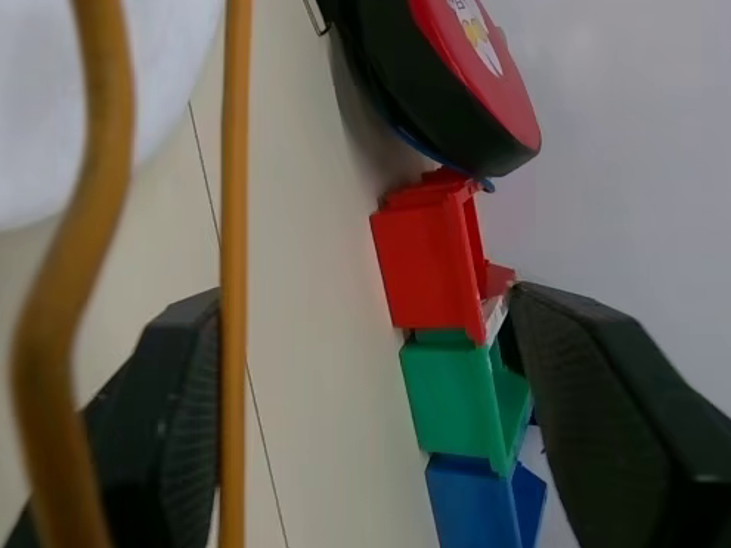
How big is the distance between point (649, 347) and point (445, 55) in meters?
0.333

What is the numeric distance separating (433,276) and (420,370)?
0.089m

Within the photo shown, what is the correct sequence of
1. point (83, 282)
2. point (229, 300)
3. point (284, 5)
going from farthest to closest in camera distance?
point (284, 5) > point (229, 300) > point (83, 282)

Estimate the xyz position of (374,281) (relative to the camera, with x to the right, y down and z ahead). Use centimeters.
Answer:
(0.7, 0.6, 48.1)

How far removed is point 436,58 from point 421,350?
9.40 inches

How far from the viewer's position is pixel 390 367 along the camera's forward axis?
1.648ft

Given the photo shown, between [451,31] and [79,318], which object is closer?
[79,318]

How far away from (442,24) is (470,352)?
9.75 inches

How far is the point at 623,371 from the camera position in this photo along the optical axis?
0.071 metres

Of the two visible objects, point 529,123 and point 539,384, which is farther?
point 529,123

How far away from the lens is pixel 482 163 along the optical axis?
45.5cm

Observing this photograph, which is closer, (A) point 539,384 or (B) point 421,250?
(A) point 539,384

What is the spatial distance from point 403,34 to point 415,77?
0.028 m

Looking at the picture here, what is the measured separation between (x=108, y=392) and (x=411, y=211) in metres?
0.393

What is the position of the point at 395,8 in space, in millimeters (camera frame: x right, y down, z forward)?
(19, -171, 369)

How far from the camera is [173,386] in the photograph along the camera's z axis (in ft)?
0.212

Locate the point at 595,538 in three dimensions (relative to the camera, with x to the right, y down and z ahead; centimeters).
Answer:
(2.9, 3.3, 7.6)

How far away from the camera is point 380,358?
19.05 inches

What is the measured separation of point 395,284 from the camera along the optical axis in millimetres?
481

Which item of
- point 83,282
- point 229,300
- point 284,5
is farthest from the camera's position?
point 284,5

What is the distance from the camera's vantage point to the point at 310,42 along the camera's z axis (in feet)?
1.327

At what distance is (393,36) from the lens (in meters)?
0.374

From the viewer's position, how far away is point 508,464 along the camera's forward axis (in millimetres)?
515
